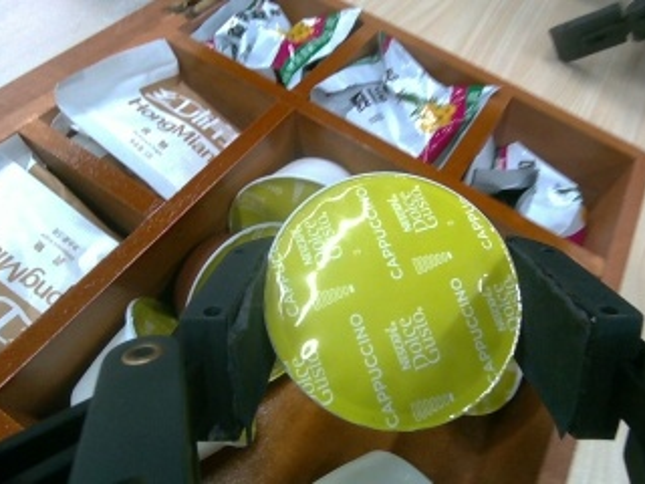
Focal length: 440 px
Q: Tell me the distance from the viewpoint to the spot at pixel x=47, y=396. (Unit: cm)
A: ~11.8 centimeters
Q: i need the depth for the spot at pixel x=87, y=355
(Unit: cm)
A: ~12.4 centimeters
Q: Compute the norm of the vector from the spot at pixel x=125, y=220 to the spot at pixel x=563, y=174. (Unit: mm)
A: ~173 millimeters
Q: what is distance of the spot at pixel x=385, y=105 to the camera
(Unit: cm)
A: ~18.3 centimeters
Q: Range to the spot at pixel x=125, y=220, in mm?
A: ~141 millimeters
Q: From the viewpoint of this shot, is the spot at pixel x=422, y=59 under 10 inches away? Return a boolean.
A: true
